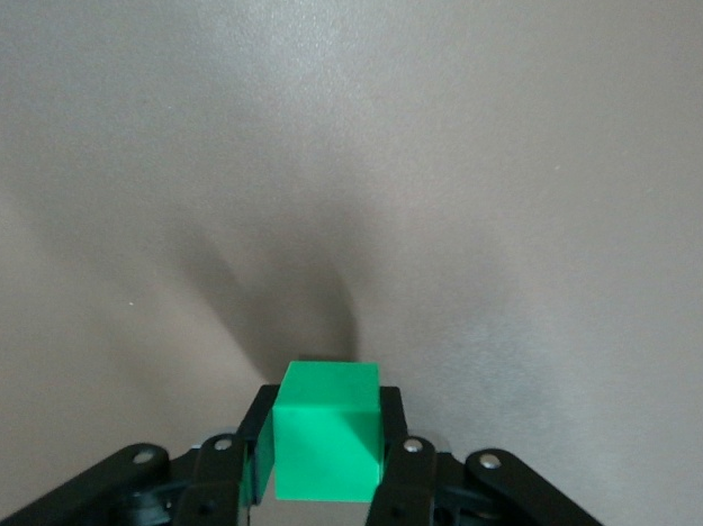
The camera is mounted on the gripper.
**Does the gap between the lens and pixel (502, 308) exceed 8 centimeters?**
yes

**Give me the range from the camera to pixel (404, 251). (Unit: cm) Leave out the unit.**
17.2

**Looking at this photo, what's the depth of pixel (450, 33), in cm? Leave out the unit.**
15.6

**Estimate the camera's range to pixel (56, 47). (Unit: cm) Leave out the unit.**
15.5

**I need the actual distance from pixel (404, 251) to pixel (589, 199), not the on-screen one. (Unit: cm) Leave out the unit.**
7.5

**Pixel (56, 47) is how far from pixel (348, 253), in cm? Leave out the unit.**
12.8

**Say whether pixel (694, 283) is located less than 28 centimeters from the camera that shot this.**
yes

